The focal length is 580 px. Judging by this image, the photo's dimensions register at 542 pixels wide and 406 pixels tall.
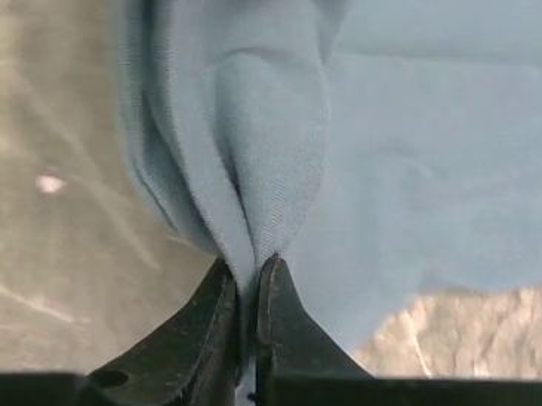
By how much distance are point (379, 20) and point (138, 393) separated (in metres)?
0.223

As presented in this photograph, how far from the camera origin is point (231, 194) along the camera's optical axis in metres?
0.153

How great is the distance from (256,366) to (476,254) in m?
0.216

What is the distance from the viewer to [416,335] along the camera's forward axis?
0.940 feet

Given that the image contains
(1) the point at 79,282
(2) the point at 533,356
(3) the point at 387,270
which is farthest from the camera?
(2) the point at 533,356

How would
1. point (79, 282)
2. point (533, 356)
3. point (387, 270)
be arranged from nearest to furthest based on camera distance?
point (79, 282) < point (387, 270) < point (533, 356)

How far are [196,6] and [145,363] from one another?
0.140 metres

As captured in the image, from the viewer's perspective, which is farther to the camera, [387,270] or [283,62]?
[387,270]

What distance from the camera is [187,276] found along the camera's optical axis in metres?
0.245

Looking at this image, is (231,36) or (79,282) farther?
(79,282)

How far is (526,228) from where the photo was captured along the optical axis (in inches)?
11.09

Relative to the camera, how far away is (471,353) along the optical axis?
0.299 meters

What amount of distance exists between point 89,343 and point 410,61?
0.179m

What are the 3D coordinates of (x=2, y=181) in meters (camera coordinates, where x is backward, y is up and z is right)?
(-0.216, 0.008, -0.100)

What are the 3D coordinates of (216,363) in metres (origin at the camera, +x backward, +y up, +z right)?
(-0.082, -0.022, -0.008)

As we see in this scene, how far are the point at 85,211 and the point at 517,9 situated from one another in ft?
0.669

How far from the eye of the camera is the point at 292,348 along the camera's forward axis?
3.43 inches

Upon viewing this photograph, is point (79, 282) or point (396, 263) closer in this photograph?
point (79, 282)

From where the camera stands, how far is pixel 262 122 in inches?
7.53

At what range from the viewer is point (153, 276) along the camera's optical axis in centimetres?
24.1

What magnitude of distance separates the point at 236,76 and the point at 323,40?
45 millimetres

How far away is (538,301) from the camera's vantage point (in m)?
0.305

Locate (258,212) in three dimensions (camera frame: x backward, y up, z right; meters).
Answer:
(-0.151, -0.002, -0.003)
